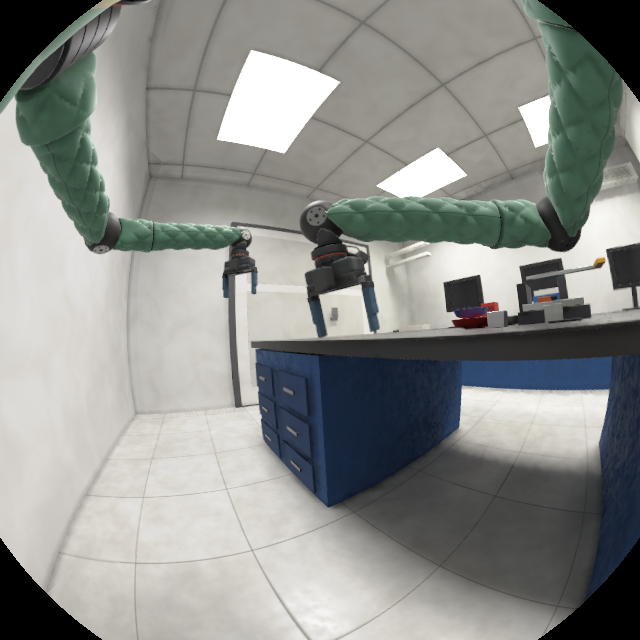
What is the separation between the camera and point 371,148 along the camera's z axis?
2.32 metres

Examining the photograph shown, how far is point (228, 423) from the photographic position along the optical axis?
206.9 centimetres

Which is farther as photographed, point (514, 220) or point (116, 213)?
point (116, 213)

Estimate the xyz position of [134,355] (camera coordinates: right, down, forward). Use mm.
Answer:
(-2135, 409, 2070)

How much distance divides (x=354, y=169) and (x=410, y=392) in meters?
2.96

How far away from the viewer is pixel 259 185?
3007mm

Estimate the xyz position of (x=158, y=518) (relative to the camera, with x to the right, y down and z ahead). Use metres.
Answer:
(-0.765, 0.941, 0.621)

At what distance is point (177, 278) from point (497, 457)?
3.44m

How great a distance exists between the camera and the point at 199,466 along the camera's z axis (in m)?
1.20

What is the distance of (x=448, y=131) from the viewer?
5.958 feet

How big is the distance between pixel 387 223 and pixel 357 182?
11.070 feet

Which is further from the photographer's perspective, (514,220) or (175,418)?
(175,418)

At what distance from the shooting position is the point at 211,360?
256.6cm

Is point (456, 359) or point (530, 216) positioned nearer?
point (530, 216)

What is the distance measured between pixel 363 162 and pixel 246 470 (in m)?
3.54

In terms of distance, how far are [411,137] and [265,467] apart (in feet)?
11.65

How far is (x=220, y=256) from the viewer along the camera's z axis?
2.72 m

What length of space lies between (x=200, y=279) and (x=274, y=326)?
1.12 meters

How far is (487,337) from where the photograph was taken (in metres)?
0.36

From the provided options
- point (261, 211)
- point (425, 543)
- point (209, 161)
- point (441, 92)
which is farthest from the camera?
point (261, 211)

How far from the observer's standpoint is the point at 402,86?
4.306 feet

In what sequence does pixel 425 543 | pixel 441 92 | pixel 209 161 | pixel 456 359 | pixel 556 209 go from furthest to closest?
pixel 209 161
pixel 441 92
pixel 425 543
pixel 456 359
pixel 556 209

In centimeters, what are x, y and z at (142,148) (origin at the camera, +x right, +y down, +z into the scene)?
(-196.2, -189.6, 153.5)
